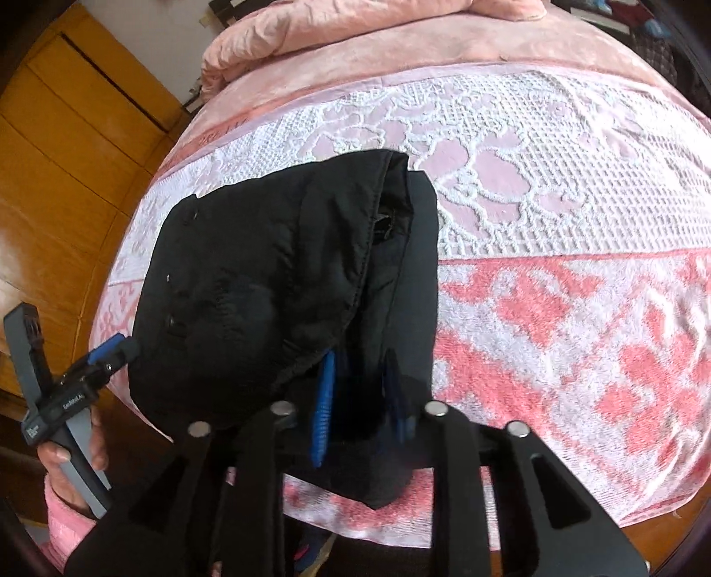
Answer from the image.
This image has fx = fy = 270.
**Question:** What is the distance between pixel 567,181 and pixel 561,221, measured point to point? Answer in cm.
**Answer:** ~5.2 cm

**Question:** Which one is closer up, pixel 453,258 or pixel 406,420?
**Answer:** It's pixel 406,420.

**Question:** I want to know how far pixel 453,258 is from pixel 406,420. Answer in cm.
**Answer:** ~16.0 cm

